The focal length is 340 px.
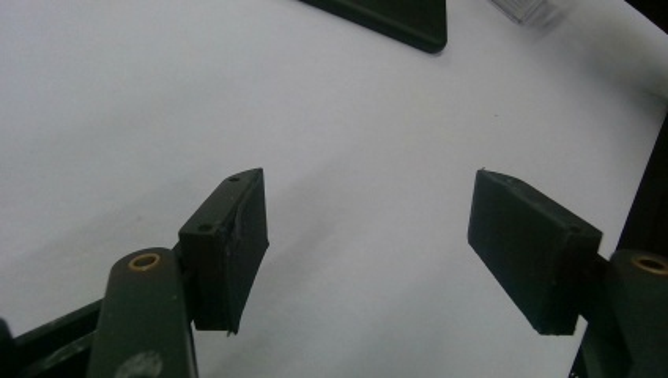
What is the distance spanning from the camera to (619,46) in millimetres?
366

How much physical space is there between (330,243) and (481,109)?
0.516 ft

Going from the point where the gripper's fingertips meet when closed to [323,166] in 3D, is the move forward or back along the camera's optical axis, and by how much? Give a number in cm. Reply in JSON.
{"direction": "forward", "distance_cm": 6.8}

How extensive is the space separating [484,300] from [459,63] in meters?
0.175

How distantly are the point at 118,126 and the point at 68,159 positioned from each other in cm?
2.4

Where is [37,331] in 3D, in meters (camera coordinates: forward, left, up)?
(0.058, 0.051, -0.024)

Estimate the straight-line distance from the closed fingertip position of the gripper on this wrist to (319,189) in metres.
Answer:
0.064

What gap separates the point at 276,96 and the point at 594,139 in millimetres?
256

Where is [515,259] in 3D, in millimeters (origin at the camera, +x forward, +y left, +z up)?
(87, -46, -18)

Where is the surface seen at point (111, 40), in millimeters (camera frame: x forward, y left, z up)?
(173, 114, 76)

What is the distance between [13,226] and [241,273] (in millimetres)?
107

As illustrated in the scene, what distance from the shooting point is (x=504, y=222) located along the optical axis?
0.300 feet

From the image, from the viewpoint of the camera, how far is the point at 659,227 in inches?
9.76

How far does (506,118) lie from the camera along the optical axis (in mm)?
247

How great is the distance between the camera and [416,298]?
6.42 inches

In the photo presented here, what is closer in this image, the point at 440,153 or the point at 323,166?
the point at 323,166

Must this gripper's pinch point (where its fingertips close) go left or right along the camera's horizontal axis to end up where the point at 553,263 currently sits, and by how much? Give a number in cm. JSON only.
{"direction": "right", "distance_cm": 3.8}

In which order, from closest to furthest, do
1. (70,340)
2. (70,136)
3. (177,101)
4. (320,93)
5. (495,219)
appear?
1. (70,340)
2. (495,219)
3. (70,136)
4. (177,101)
5. (320,93)

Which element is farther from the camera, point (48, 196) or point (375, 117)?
point (375, 117)

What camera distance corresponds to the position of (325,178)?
0.177 meters

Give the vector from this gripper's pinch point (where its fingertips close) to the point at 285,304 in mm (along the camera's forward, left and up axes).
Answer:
(32, 30, -47)

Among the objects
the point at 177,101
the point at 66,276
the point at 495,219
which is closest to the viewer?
the point at 495,219

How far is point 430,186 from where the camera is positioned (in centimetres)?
19.7

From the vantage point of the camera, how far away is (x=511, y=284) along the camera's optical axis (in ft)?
0.292

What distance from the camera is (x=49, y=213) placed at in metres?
0.131

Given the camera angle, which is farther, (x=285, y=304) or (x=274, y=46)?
(x=274, y=46)
